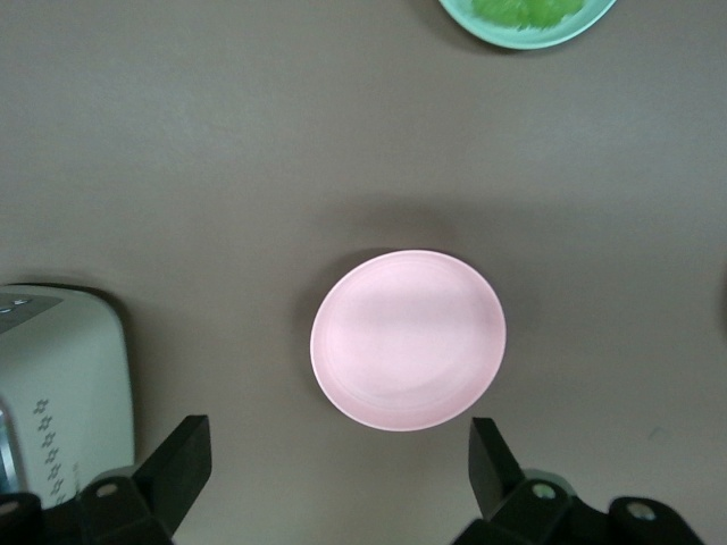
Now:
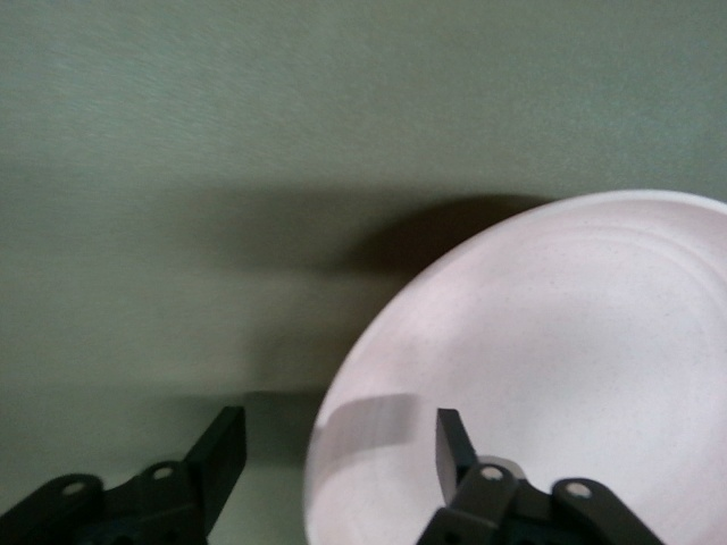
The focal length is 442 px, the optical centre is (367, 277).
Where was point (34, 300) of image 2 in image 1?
[218, 286]
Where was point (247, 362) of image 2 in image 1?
[287, 306]
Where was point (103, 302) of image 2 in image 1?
[240, 286]
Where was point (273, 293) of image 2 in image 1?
[295, 282]
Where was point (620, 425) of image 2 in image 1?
[431, 331]
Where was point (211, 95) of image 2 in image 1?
[274, 220]
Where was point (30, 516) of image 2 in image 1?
on the gripper
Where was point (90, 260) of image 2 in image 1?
[236, 272]
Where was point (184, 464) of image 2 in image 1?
on the gripper
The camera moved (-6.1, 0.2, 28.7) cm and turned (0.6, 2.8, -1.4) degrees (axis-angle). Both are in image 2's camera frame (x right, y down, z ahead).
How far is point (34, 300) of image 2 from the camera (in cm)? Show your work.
Match in image 1: (218, 286)
Lens distortion: small
With the camera's turn undone = (218, 286) rotated by (-0.6, -2.8, 1.4) degrees = (193, 287)
Parallax in x = 193 − 34 = 159 px
Pixels from centre = 193 − 367 = -174 px
Depth = (focal length × move right − pixels from centre × move ahead) / parallax = (442 × (-6.1) − (-174) × 28.7) / 159 = (-2696.2 − (-4993.8)) / 159 = 2297.6 / 159 = 14.5 cm
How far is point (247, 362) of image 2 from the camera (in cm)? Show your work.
Match in image 1: (287, 306)
Lens distortion: small
With the camera's turn undone = (287, 306) rotated by (-0.6, -2.8, 1.4) degrees = (264, 309)
Parallax in y = 309 − 362 = -53 px
Pixels from centre = 309 − 277 = 32 px
Depth = (focal length × move down − pixels from centre × move ahead) / parallax = (442 × 0.2 − 32 × 28.7) / (-53) = (88.4 − 918.4) / (-53) = -830 / (-53) = 15.7 cm
